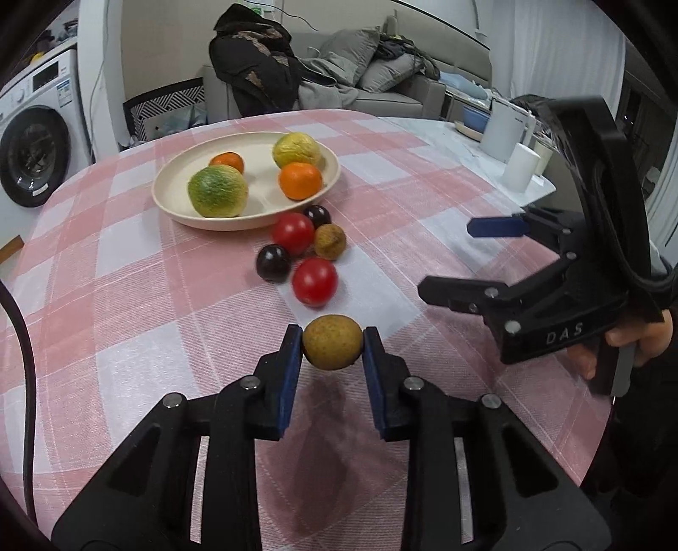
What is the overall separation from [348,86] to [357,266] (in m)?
1.277

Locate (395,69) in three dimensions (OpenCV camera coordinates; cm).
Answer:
(37.3, -115.2, 117.9)

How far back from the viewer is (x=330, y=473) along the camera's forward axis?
9.9 centimetres

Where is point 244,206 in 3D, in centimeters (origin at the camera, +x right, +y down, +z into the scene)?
(-7.4, -5.0, 20.6)

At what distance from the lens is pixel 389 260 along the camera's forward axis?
0.665 ft

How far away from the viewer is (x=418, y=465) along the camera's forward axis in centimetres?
4.7

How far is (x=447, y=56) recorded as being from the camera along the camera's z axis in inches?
68.35

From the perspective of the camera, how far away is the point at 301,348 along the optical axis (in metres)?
0.109

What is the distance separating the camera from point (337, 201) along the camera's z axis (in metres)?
0.252

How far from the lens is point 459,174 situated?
1.131 ft

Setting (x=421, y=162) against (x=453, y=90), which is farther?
(x=453, y=90)

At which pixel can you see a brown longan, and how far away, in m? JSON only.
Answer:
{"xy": [333, 349], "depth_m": 0.104}

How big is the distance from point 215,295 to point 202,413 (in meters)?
0.108

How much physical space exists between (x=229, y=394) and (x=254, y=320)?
0.086 meters

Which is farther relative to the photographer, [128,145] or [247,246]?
[128,145]

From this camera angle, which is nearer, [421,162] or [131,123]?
[421,162]

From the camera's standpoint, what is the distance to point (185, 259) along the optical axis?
0.182 metres

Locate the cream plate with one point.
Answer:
(170, 208)

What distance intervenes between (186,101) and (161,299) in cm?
165.3
